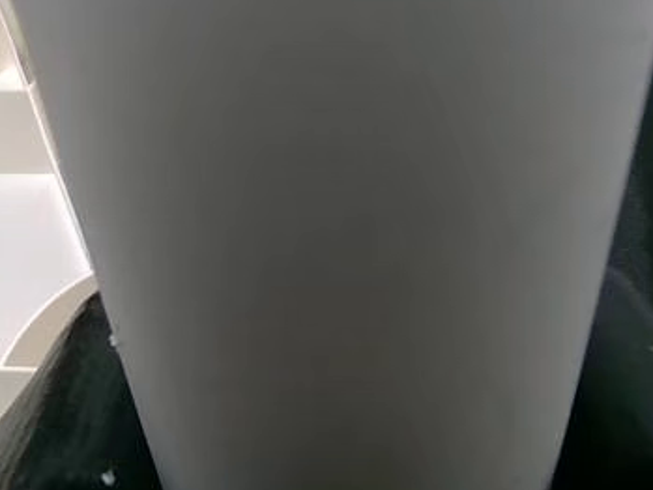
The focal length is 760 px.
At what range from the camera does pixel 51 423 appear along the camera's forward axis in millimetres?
60

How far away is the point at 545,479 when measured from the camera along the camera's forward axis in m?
0.063

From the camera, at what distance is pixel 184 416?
0.189ft

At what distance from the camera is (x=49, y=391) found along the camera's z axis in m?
0.063

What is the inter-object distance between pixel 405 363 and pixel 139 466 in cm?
2.4

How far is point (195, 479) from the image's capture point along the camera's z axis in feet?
0.200

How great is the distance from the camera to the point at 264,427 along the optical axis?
5.5 cm

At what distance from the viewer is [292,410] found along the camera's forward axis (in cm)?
5.4

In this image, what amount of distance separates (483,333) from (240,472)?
0.021 m

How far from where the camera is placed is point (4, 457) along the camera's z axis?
0.196 feet

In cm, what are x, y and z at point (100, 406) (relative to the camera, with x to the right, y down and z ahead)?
(-1.8, 1.3, 6.1)

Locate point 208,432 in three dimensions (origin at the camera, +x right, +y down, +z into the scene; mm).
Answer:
(-9, 14, 57)

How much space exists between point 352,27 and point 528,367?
0.087ft

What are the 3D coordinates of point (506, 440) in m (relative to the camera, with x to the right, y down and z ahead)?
(0.013, 0.014, 0.057)

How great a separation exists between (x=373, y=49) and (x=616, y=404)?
0.107ft

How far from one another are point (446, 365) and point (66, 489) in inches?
1.15

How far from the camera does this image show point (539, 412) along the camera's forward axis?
0.058 meters
